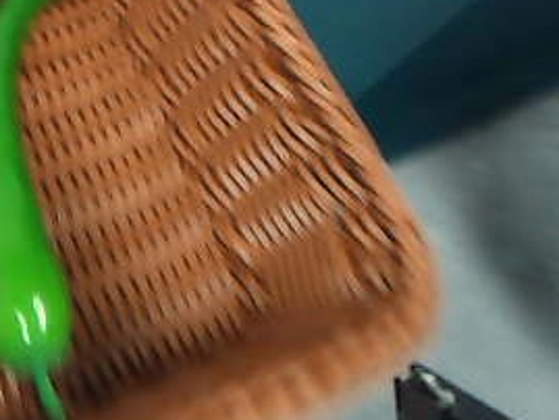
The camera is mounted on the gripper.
Which of point (375, 358) and point (98, 190) is at the front, depth-wise?
Answer:
point (375, 358)
what is distance of point (240, 69) to the camera
Give it in millimeters. Digits only.
Answer:
316
From this vantage point, how far off is point (252, 312)? Give it in millimeters. Digits only.
Answer:
318
Camera distance of point (551, 46)? Give it in millimeters. Digits only.
Answer:
426
Checking: how far is point (375, 358) from point (142, 208)? Give it in millimeters. Digits only.
Answer:
99
Report the depth value at point (142, 208). Give it in millimeters. Digits only.
Answer:
323
